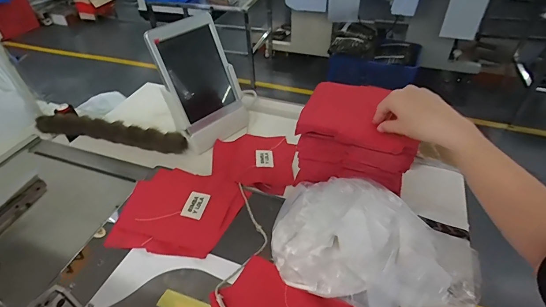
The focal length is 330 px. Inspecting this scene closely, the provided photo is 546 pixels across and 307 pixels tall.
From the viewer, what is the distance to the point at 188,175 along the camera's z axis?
62.2 cm

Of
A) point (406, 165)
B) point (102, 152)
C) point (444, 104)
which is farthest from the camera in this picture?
point (102, 152)

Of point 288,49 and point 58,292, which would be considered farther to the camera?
point 288,49

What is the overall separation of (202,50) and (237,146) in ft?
0.67

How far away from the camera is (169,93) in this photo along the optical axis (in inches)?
24.79

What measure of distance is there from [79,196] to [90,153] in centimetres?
11.5

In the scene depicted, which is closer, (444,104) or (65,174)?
(444,104)

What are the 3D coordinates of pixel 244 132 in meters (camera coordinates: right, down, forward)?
(-0.064, -0.046, 0.725)

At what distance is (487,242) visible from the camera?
0.58m

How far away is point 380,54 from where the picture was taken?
91.90 inches

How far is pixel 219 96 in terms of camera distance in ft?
2.26

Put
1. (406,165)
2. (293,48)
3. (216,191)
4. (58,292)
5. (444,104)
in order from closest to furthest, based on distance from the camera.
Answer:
(58,292) < (444,104) < (406,165) < (216,191) < (293,48)

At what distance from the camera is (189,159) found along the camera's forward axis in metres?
0.68

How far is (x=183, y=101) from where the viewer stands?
647mm

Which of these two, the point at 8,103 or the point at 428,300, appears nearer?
the point at 428,300

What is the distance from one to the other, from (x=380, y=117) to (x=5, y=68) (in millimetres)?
892

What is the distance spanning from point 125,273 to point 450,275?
469 millimetres

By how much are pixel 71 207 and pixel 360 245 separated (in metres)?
0.50

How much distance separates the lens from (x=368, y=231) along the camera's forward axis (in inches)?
18.84

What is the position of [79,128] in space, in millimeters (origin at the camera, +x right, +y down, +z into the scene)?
(-428, -55, 726)

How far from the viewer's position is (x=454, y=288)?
469 millimetres

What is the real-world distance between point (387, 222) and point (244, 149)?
0.33 meters

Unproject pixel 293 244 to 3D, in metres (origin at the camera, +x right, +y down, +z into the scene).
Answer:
(0.027, 0.119, 0.429)
